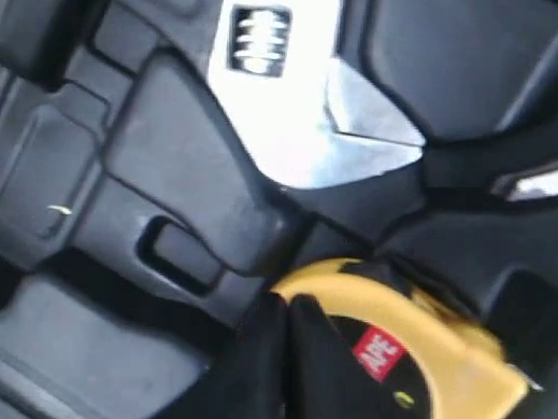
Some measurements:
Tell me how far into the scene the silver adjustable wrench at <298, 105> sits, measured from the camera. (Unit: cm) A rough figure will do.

Roughly 12 centimetres.

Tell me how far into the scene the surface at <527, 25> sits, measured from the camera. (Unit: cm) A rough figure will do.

Roughly 12 centimetres.

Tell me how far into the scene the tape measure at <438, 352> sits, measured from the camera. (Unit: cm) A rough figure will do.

Roughly 11 centimetres.

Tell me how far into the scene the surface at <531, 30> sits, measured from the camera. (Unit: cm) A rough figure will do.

Roughly 12 centimetres.

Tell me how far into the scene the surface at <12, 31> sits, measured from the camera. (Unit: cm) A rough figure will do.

Roughly 14 centimetres.

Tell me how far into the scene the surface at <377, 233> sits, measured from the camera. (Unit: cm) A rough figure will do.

Roughly 13 centimetres.

